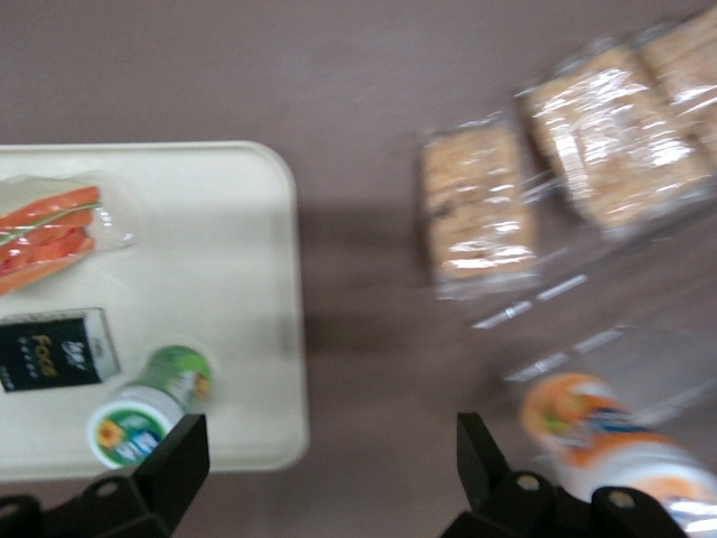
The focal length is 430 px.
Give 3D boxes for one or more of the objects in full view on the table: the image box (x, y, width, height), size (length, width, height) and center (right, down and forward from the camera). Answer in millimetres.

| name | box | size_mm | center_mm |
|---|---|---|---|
| clear plastic bag | [421, 117, 115, 181] | [108, 66, 60] | [77, -43, 292] |
| clear plastic bag | [521, 41, 192, 197] | [111, 78, 56] | [166, -85, 285] |

